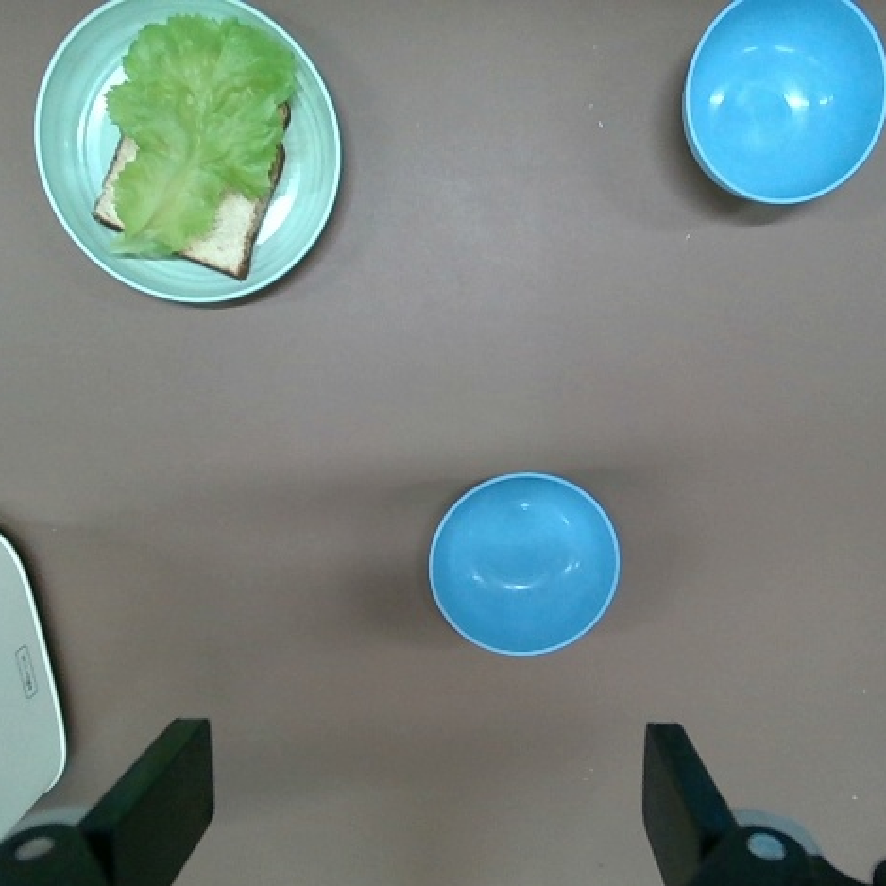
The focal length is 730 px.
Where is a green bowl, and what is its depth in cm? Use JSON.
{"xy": [76, 131], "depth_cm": 48.8}
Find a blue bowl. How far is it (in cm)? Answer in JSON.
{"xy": [784, 99], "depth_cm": 50.3}
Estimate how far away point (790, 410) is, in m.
0.549
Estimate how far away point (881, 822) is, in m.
0.617
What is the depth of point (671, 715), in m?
0.591
